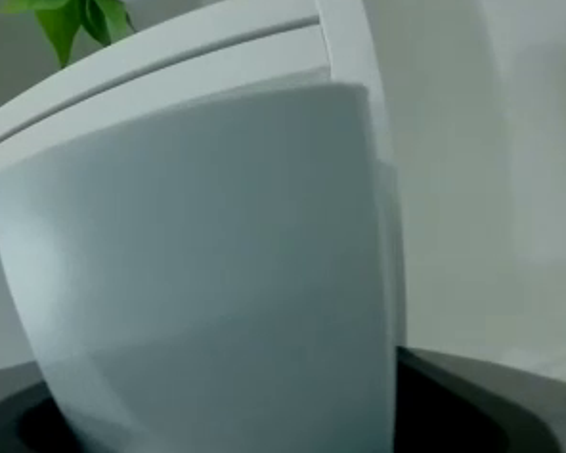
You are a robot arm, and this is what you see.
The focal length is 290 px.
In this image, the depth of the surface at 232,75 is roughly 0.090 m.
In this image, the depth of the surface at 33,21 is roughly 0.228 m.
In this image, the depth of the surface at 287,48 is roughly 0.086 m.
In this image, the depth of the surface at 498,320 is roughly 0.351 m.
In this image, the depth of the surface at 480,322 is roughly 0.355 m.
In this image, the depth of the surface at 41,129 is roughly 0.103 m.
